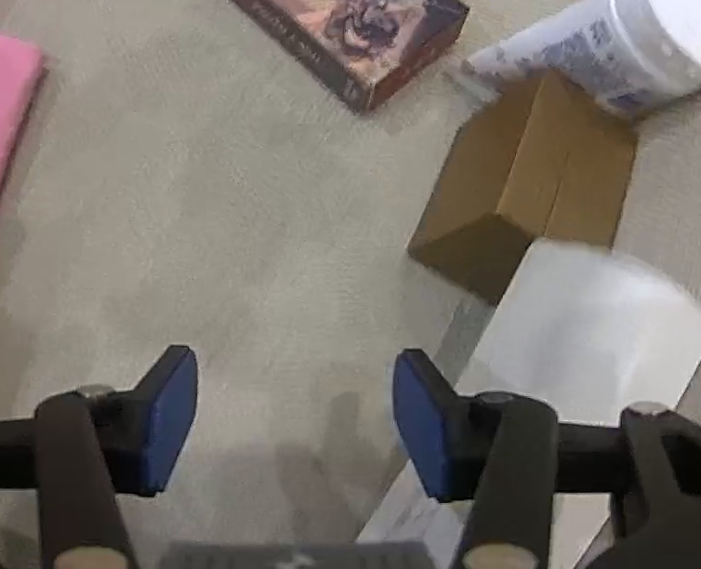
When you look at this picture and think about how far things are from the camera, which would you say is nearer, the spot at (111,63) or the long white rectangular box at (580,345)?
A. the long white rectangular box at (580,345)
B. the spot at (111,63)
A
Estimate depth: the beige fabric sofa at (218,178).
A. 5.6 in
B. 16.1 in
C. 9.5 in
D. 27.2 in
C
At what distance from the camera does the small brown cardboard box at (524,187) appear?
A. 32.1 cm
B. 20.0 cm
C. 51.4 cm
B
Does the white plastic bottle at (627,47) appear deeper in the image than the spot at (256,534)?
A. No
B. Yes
A
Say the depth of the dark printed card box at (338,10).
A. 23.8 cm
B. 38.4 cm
A
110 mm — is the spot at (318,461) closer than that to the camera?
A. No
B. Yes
A
